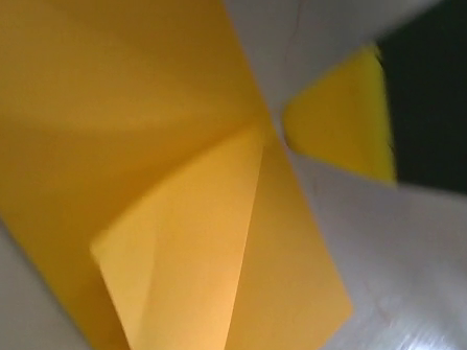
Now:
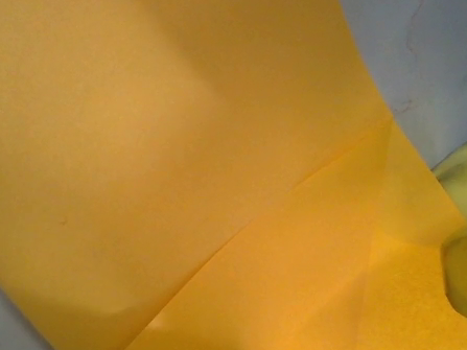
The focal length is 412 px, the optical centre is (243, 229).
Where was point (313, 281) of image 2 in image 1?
[203, 226]
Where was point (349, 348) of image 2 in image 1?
[235, 281]
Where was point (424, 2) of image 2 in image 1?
[298, 30]
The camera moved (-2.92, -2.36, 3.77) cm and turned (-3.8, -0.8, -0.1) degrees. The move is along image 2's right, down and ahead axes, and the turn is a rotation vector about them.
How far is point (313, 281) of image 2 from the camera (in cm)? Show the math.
In image 1: (203, 226)
Lens distortion: small
Without the rotation = (203, 226) rotated by (3.8, 0.8, 0.1) degrees = (209, 199)
Parallax in x = 209 − 313 = -104 px
Pixels from centre = 209 − 243 = -34 px
Depth = (focal length × move right − pixels from centre × move ahead) / parallax = (412 × (-2.92) − (-34) × 3.77) / (-104) = (-1203.04 − (-128.18)) / (-104) = -1074.86 / (-104) = 10.3 cm
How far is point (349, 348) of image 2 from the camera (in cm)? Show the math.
In image 1: (235, 281)
Lens distortion: small
Without the rotation = (235, 281) rotated by (3.8, 0.8, 0.1) degrees = (241, 253)
Parallax in x = 241 − 349 = -108 px
Pixels from centre = 241 − 243 = -2 px
Depth = (focal length × move right − pixels from centre × move ahead) / parallax = (412 × (-2.92) − (-2) × 3.77) / (-108) = (-1203.04 − (-7.54)) / (-108) = -1195.5 / (-108) = 11.1 cm
